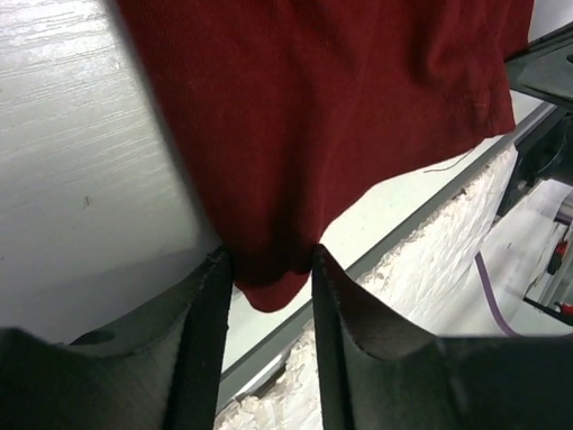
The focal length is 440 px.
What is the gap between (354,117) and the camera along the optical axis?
0.517 feet

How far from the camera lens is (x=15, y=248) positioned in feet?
0.32

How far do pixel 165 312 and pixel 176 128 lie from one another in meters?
0.05

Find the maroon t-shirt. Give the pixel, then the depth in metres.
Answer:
[318, 98], 0.135 metres

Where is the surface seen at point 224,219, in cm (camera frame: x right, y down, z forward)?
(-1.9, 0.1, 13.6)

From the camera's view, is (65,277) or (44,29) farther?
(65,277)

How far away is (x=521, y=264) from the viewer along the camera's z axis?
0.71 meters

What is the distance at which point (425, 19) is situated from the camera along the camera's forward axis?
0.15 metres

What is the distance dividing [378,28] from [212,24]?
6.8cm

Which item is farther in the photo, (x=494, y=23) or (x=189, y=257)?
(x=494, y=23)

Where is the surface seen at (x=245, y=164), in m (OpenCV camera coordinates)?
(-0.012, -0.015, 0.128)

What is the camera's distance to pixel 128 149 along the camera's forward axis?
106mm

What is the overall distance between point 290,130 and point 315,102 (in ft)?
0.04

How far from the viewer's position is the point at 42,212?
9.8 cm

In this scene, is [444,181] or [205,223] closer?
[205,223]

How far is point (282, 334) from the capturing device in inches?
8.24

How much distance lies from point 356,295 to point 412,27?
0.11 meters

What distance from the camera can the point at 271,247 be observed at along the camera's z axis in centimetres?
15.2
